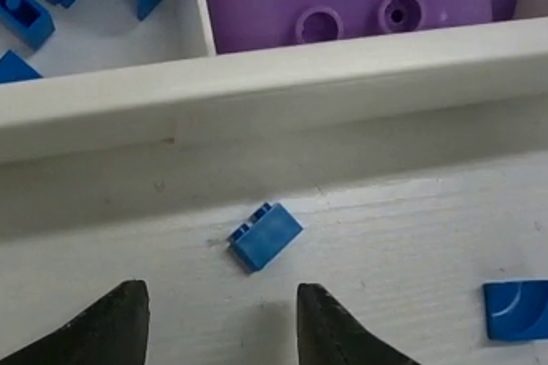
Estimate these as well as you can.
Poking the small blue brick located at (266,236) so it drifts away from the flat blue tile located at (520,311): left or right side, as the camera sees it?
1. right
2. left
1
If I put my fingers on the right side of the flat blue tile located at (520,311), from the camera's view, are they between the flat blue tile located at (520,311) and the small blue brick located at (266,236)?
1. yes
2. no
2
